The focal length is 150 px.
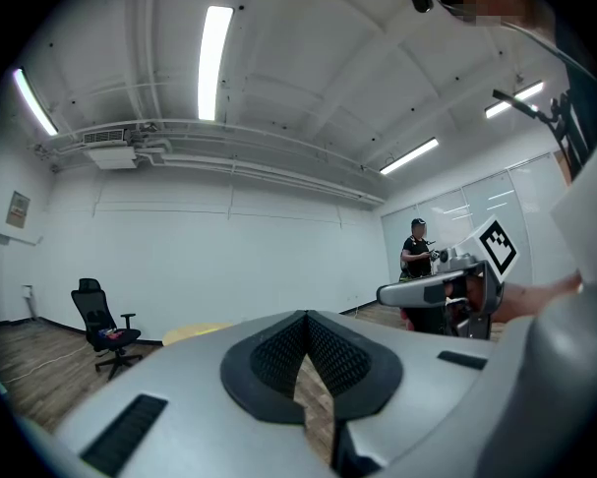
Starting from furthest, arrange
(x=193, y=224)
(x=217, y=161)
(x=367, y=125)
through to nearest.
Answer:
(x=367, y=125) > (x=193, y=224) > (x=217, y=161)

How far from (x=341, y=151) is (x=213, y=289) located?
3.932 metres

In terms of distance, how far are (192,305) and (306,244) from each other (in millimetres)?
2304

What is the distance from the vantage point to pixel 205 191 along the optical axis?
2351 millimetres

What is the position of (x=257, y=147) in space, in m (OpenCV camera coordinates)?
(-0.715, -1.577, 2.282)

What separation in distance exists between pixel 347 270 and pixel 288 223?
1767mm

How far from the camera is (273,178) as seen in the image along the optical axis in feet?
8.358

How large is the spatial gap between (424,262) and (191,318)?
145.94 inches

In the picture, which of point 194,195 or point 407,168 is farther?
point 407,168

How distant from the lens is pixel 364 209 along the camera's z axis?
4147mm

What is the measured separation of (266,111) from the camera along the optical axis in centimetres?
217.2

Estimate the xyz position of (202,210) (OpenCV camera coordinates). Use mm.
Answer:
(-1637, -480, 2273)

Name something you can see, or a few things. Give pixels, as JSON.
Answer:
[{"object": "table", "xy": [195, 333]}]

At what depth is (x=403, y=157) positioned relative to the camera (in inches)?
83.48

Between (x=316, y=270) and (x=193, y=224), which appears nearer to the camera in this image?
(x=193, y=224)

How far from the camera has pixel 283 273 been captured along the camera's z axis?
267.7cm

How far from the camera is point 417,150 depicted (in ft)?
6.254

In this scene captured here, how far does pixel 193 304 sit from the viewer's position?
192.8 centimetres
